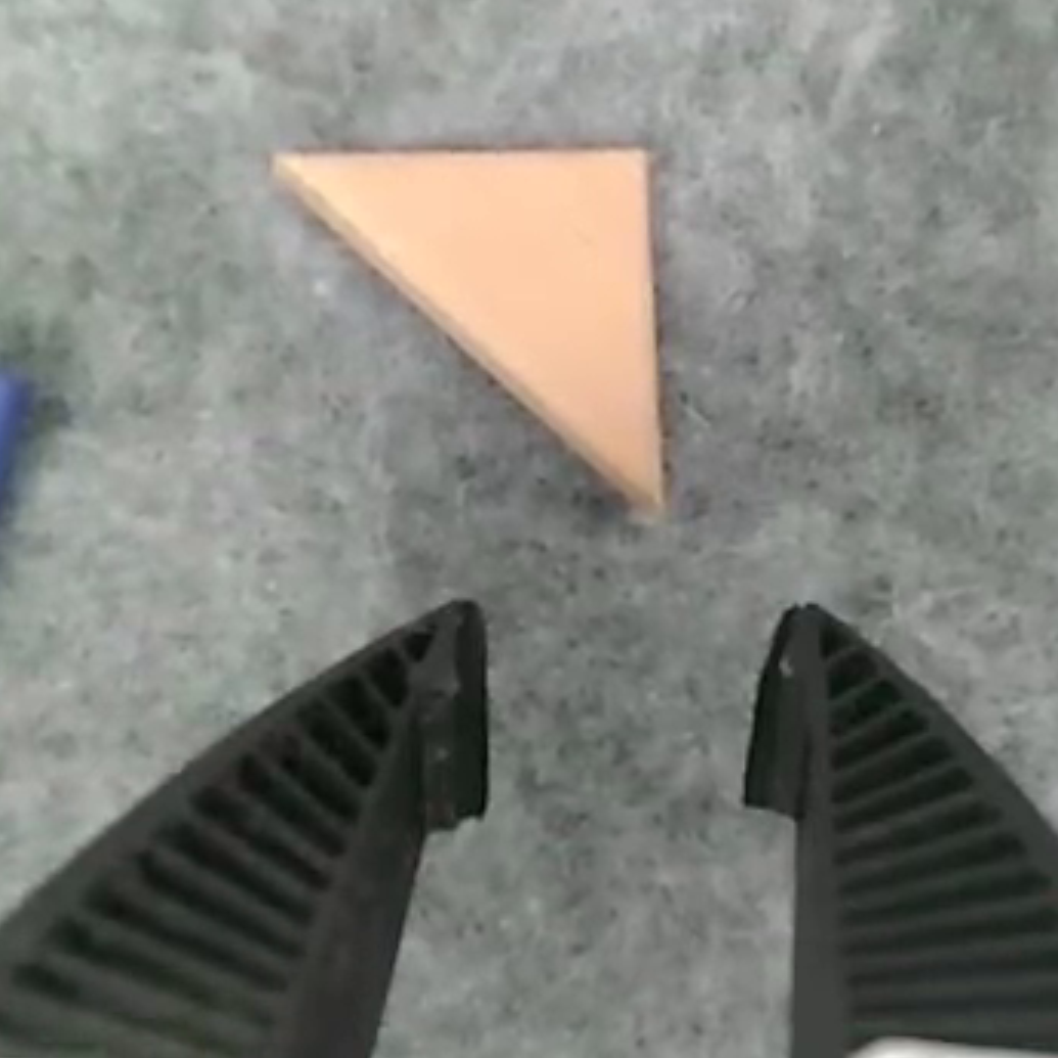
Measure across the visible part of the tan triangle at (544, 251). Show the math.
Real size ≈ 2.5 cm
Endpoints: (459, 344), (640, 147)
Size in pixels = √((640 - 459)² + (344 - 147)²) = 268 px
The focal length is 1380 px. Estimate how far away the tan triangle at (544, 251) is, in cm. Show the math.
Distance from the camera = focal length · real size / size in pixels = 1380 · 2.5 / 268 = 12.9 cm
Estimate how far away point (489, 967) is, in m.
0.13
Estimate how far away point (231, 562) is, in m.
0.13
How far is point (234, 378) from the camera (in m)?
0.13
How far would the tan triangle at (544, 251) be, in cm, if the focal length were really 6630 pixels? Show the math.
Distance from the camera = focal length · real size / size in pixels = 6630 · 2.5 / 268 = 61.8 cm
